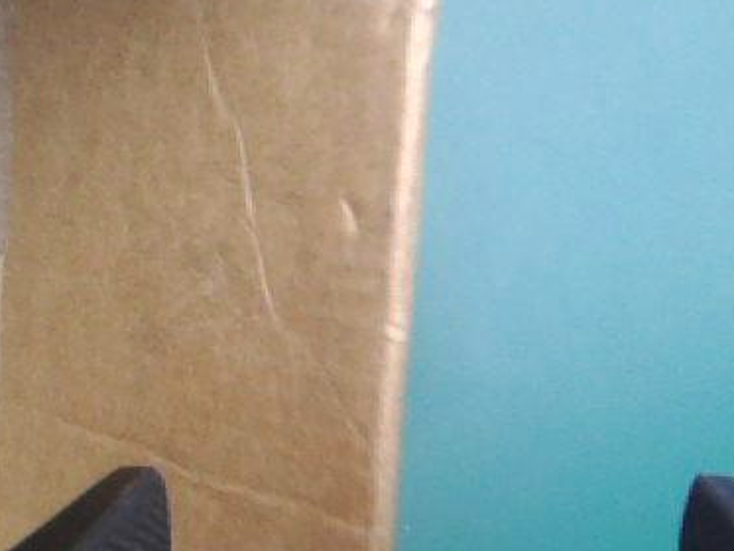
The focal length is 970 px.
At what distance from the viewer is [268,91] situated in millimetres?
140

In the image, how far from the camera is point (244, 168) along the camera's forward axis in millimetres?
144

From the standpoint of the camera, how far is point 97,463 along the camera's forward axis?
0.574 ft

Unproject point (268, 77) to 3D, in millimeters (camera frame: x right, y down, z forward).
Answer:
(-14, -28, 140)

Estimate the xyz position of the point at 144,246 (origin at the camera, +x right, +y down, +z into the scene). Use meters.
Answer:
(-0.036, -0.005, 0.162)

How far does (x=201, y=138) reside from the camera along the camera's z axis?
0.150 meters

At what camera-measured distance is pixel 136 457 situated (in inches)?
6.50

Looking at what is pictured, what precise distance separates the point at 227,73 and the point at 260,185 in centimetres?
1.8

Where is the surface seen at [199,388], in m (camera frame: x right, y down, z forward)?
(-0.026, 0.018, 0.153)

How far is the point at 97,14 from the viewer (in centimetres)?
16.9

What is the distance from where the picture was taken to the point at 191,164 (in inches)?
5.99

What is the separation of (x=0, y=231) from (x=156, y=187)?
7.6 centimetres

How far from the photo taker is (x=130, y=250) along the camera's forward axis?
165 mm

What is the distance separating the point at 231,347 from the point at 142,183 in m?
0.034

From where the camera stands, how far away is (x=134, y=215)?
0.164 m

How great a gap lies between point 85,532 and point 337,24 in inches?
2.79
